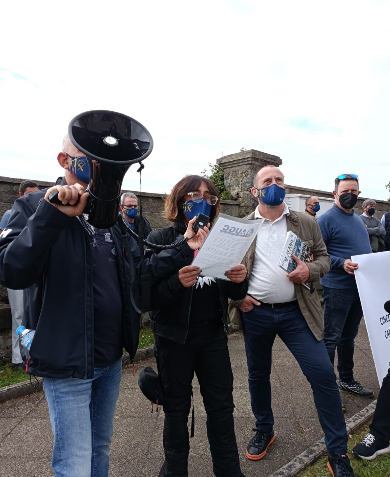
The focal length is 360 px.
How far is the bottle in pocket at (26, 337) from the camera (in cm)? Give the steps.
Opposite edges: (34, 330), (27, 350)
Real span ≈ 8.8 cm
Apparent span = √((34 − 27)² + (350 − 330)²) = 21 px
Depth = focal length × real span / apparent span = 360 × 8.8 / 21 = 150.9 cm
